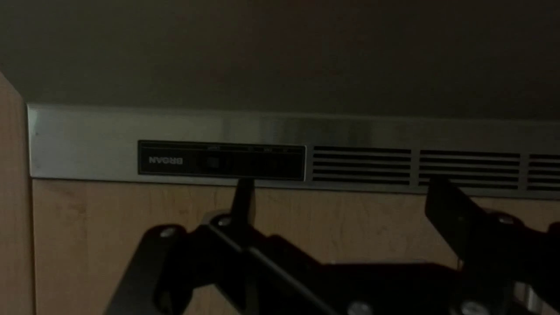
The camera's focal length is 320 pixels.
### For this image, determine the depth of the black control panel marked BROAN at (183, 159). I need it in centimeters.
Around 27.5 cm.

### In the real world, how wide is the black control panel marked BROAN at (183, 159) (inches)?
Somewhere near 1.2 in.

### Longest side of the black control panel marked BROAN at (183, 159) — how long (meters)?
0.144 m, roughly.

